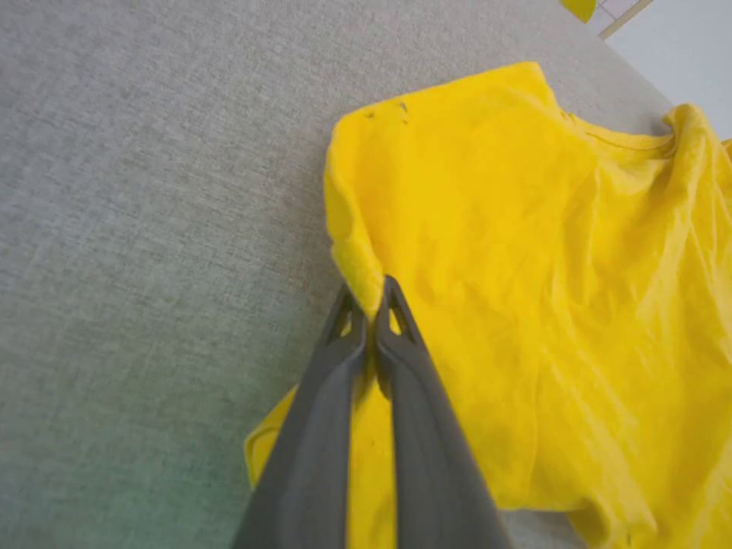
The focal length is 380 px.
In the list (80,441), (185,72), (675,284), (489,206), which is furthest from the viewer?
(675,284)

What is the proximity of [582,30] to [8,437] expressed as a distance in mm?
388

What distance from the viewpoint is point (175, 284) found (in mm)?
102

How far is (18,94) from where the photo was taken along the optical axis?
0.310 feet

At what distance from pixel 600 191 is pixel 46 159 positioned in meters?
0.211

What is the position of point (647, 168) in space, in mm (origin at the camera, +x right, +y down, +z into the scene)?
(165, -62, 214)

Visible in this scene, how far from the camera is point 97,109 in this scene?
0.335 ft

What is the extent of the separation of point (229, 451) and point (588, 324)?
0.151 metres

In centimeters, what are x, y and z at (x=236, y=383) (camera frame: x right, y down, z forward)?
(-3.6, 3.0, 10.4)

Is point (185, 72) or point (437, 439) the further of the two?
point (185, 72)

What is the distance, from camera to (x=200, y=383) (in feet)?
0.329

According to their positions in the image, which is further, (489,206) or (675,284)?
(675,284)

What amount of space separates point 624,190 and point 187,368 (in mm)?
210

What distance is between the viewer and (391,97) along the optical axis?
15.0 cm

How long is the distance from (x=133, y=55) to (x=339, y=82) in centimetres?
7.0

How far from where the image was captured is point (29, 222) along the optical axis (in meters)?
0.090

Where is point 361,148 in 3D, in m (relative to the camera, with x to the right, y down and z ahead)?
(-0.002, -0.044, 0.127)

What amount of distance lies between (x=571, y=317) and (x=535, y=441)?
6.2 centimetres

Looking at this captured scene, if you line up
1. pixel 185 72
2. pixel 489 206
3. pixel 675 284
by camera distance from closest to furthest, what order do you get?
pixel 185 72 → pixel 489 206 → pixel 675 284

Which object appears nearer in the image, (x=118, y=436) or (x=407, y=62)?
(x=118, y=436)

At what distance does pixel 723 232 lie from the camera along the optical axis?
24.0 centimetres

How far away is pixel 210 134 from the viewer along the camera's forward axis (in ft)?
0.375

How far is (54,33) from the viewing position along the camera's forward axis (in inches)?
4.00
